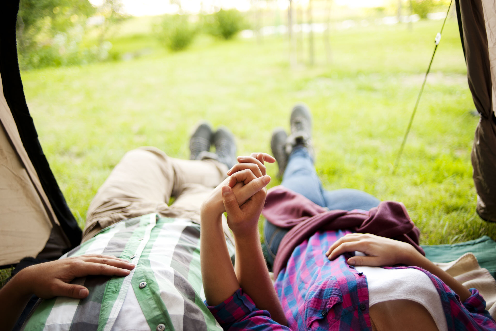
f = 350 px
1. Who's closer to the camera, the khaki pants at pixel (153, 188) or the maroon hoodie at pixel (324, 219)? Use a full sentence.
The nearer to the camera, of the khaki pants at pixel (153, 188) and the maroon hoodie at pixel (324, 219), is the maroon hoodie.
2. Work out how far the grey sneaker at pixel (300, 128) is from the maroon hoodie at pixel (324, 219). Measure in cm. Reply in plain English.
Straight-line distance, the grey sneaker at pixel (300, 128) to the maroon hoodie at pixel (324, 219): 77.3 cm.
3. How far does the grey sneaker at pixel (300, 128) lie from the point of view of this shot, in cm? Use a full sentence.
The grey sneaker at pixel (300, 128) sits 163.5 cm from the camera.
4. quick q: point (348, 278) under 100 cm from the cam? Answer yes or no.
yes
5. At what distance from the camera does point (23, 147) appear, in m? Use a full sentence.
From the lens, point (23, 147) is about 0.965 m away.
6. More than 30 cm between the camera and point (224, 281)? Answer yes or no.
yes
